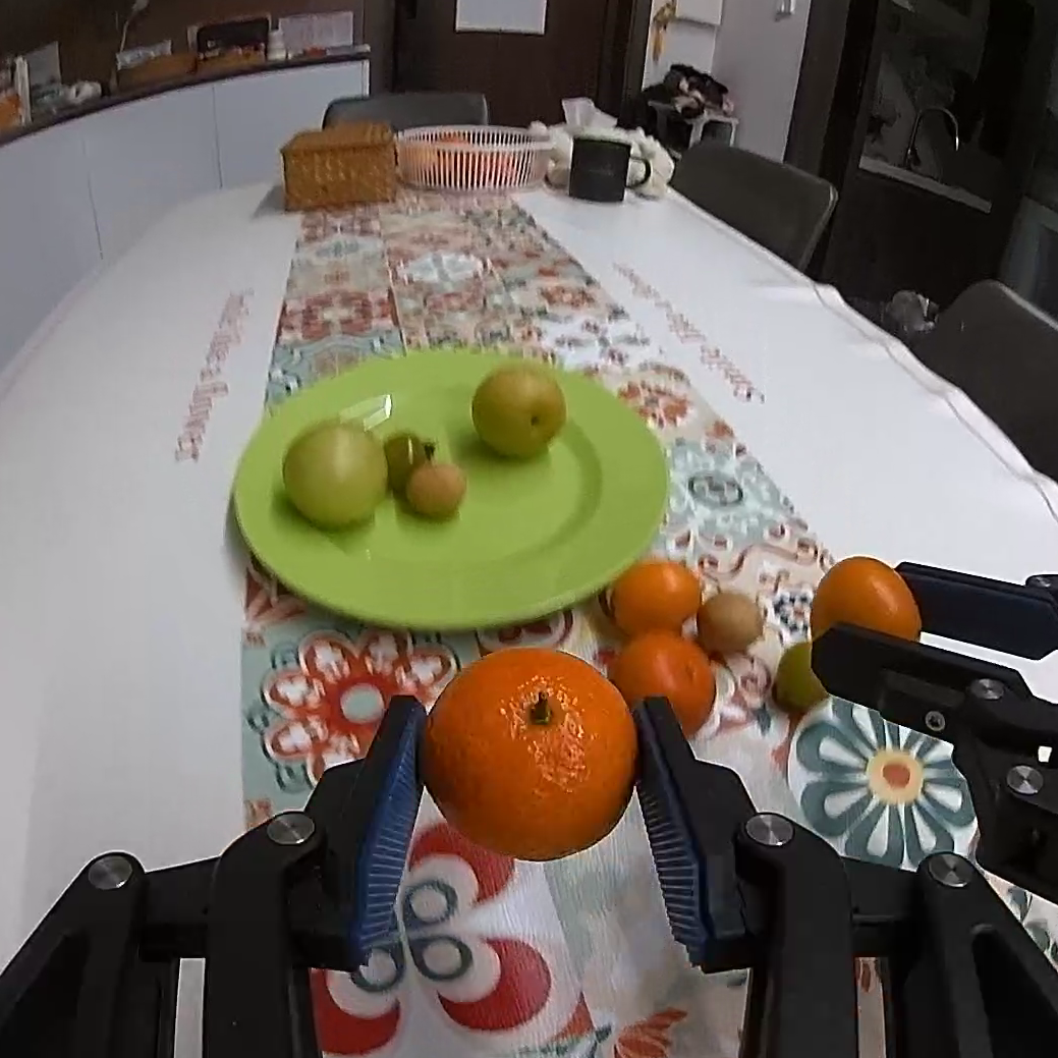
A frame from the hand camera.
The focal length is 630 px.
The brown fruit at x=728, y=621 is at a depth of 9.6 in.
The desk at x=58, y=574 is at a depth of 10.3 in.
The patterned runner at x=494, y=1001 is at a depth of 6.2 in.
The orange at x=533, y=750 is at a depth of 3.7 in.
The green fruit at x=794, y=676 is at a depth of 9.1 in.
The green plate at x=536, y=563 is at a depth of 10.6 in.
